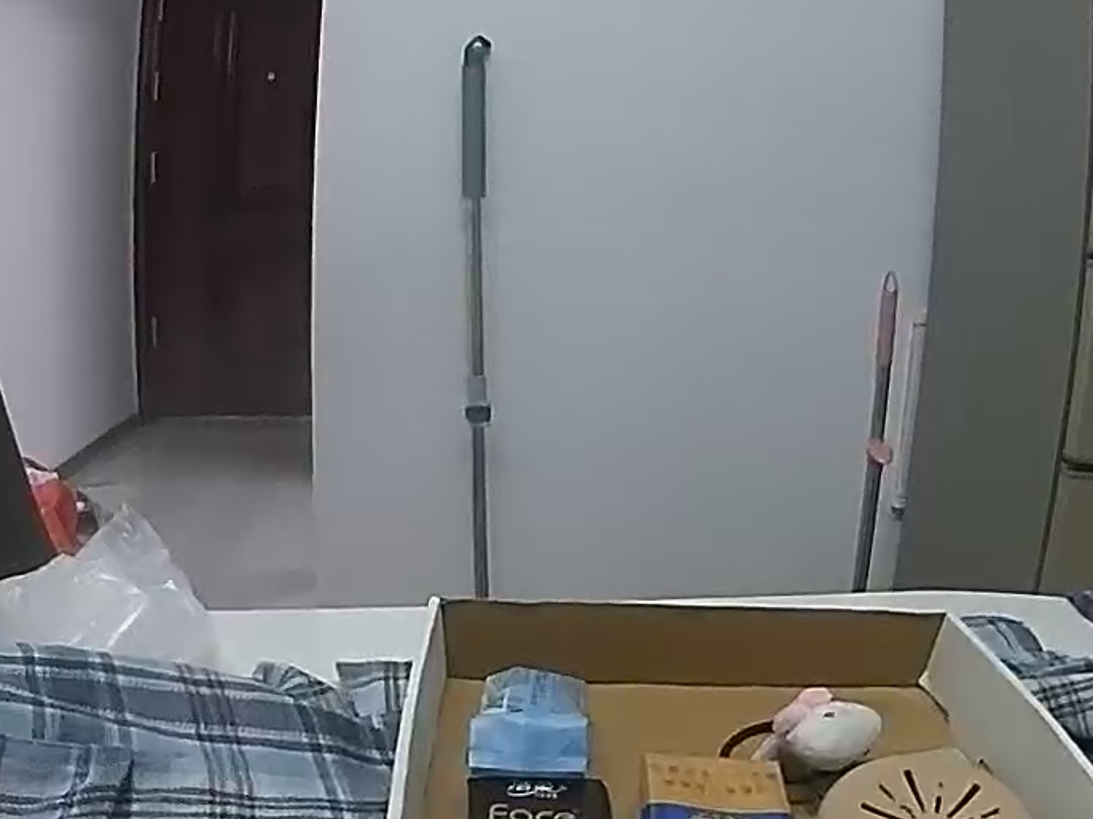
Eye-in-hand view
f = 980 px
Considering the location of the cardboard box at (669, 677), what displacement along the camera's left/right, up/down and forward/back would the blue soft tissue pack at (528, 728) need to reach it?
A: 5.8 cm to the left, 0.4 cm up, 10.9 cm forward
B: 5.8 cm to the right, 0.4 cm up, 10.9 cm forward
B
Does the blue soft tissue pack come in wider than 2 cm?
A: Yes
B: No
A
